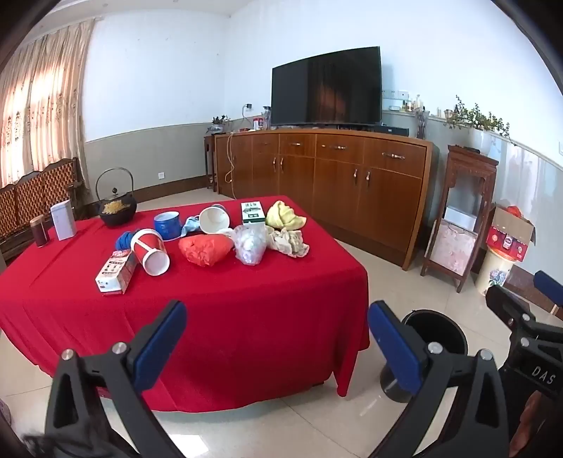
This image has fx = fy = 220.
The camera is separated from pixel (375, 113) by 47.7 in.
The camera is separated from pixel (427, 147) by 33.2 in.
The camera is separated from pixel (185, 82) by 85.8 in.
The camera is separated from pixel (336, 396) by 20.9 in.
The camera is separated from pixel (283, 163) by 65.6 in.
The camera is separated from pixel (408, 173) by 38.6 in.
